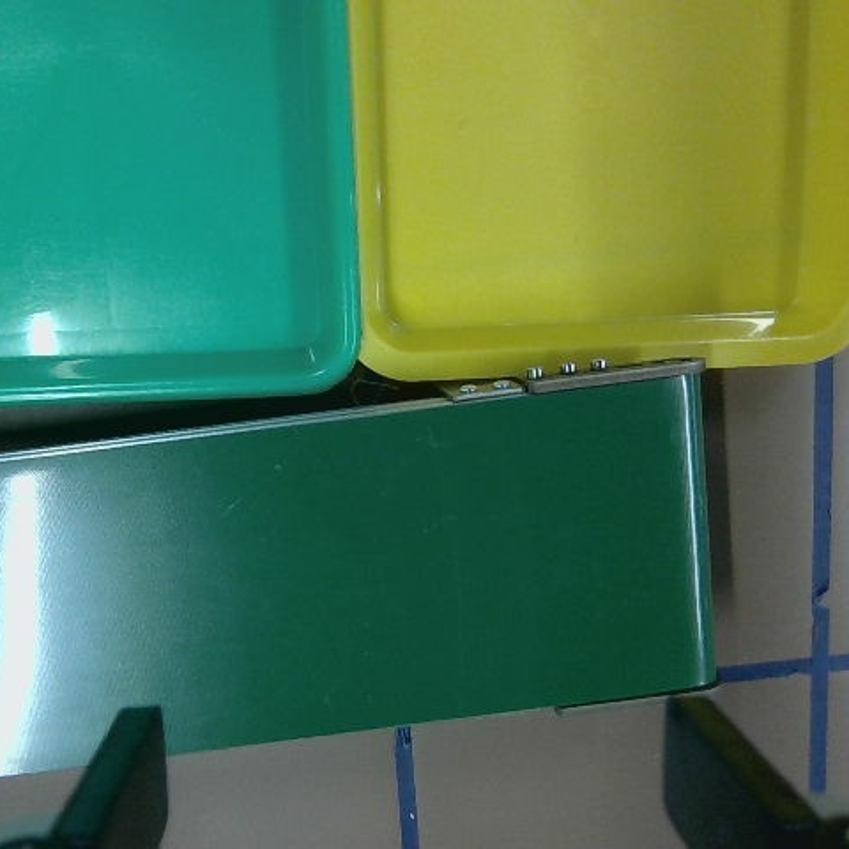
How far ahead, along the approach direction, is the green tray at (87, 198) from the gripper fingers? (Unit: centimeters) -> 26.4 centimeters.
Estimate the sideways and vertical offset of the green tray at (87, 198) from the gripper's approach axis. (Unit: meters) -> 0.142 meters to the left, then 0.141 meters up.
